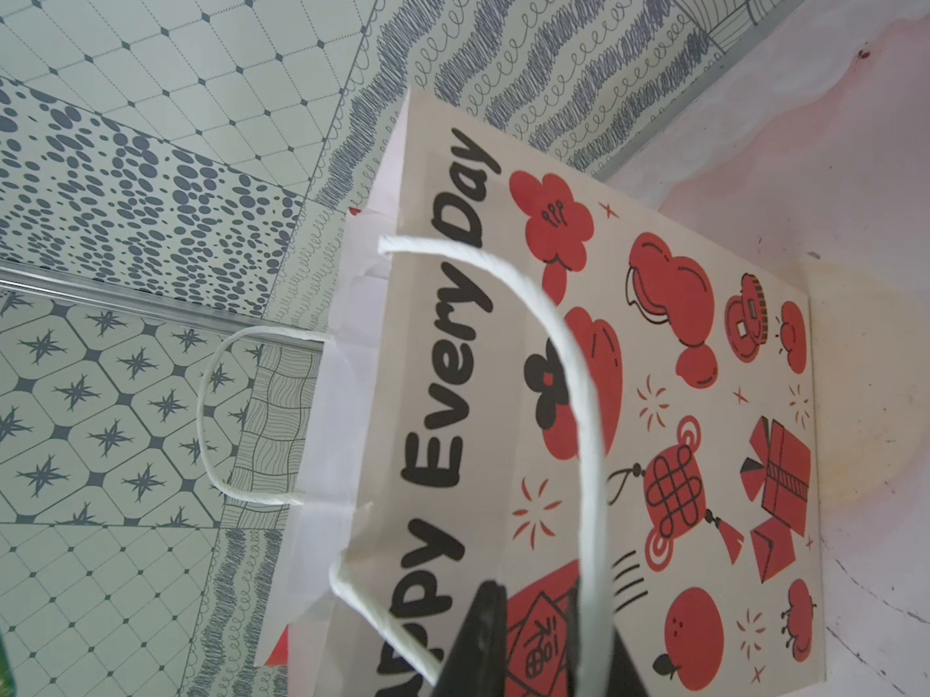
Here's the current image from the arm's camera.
Q: tool tip to the bag at pixel (688, 327), in tool frame
A: 2.9 in to the right; 0.1 in up; 5.2 in forward
